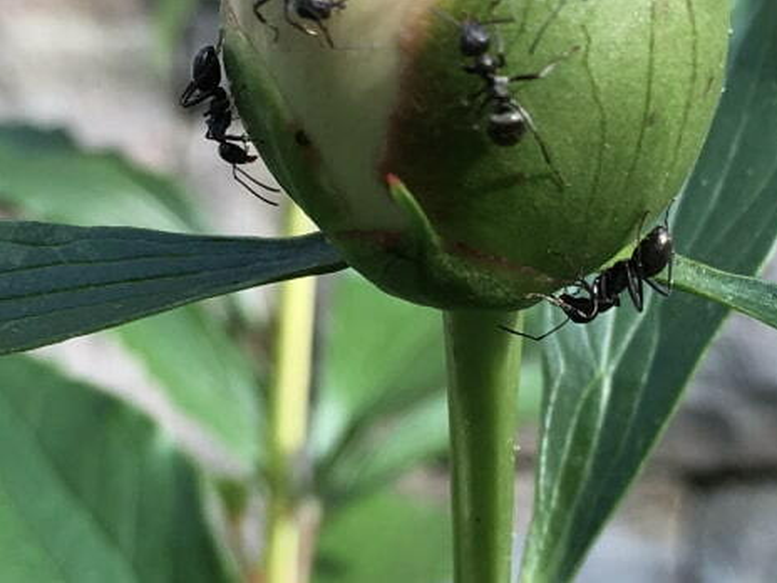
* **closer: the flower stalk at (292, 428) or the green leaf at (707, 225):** green leaf
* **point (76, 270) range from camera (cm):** 15.8
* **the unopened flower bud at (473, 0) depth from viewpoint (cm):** 14.8
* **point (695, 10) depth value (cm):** 15.3
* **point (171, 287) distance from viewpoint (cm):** 15.8
